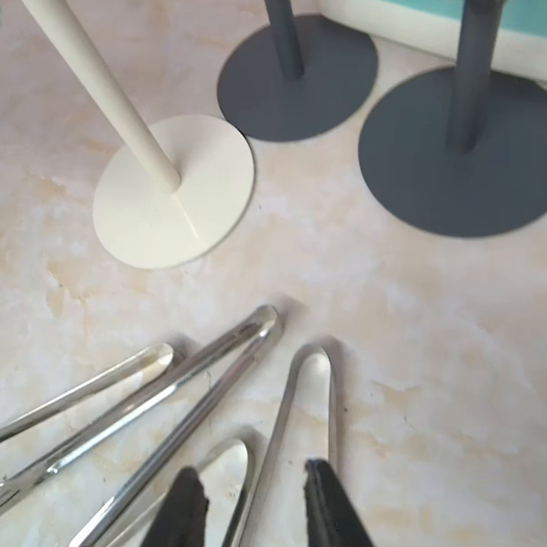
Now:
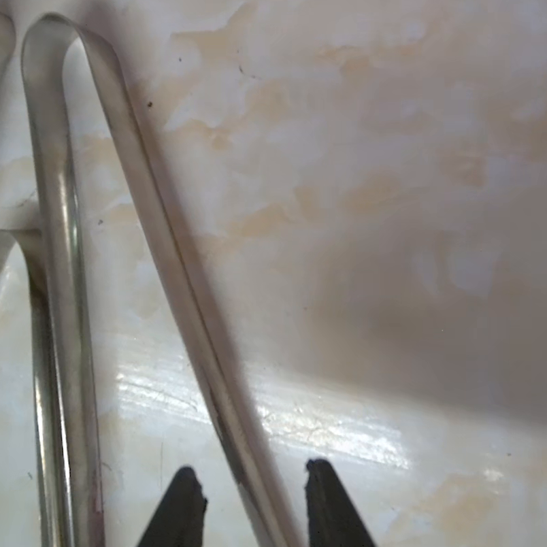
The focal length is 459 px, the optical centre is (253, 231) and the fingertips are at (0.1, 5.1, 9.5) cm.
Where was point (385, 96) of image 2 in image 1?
[486, 478]
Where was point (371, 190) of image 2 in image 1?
[467, 533]
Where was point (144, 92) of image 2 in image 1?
[345, 401]
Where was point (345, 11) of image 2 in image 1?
[473, 417]
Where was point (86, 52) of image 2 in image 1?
[328, 368]
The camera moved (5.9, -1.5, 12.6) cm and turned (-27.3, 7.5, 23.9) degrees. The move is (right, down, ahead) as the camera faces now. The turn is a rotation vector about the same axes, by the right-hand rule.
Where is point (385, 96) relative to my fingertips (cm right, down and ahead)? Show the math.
Same point in image 1: (486, 478)
Lens distortion: small, but non-square pixels can throw off triangulation
Estimated depth ≈ 13.5 cm
Right of the camera ≈ 3.9 cm
Down from the camera ≈ -3.7 cm
Offset = (right, down, depth) - fingertips = (3.9, -3.7, 13.5) - (0.1, 5.1, 9.5) = (3.8, -8.8, 4.0) cm
Between the fingers? no
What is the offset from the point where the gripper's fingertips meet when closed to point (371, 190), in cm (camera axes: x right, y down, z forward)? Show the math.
Same point in image 1: (467, 533)
Lens distortion: small, but non-square pixels can throw off triangulation
Estimated depth ≈ 13.8 cm
Right of the camera = (x - centre x) · depth / focal length = (371 - 253) · 13.8 / 459 = 3.5 cm
Down from the camera = (y - centre y) · depth / focal length = (190 - 231) · 13.8 / 459 = -1.2 cm
Offset = (right, down, depth) - fingertips = (3.5, -1.2, 13.8) - (0.1, 5.1, 9.5) = (3.4, -6.3, 4.3) cm
Between the fingers? no
